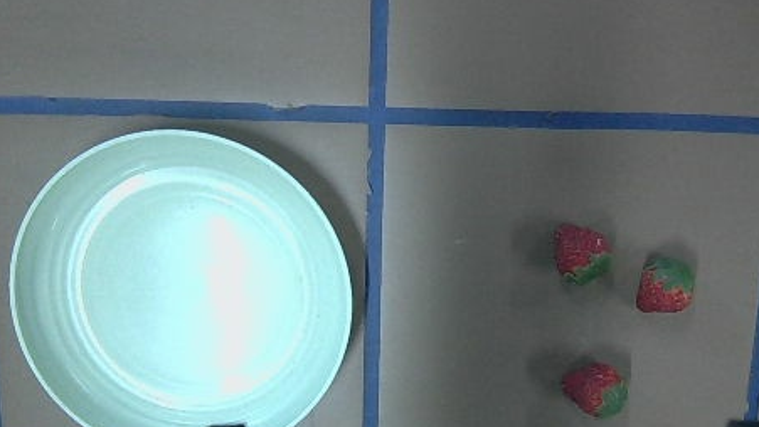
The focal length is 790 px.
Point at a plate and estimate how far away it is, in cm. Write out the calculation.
Position in the image: (180, 276)
Opposite edges: (14, 318), (345, 266)
Size in the image = √((345 - 14)² + (318 - 266)²) = 335 px
Physical size ≈ 19.7 cm
Distance from the camera = focal length · physical size / size in the image = 790 · 19.7 / 335 = 46.5 cm
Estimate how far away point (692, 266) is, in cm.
47.1
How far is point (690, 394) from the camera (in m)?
0.488
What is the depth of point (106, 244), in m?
0.467
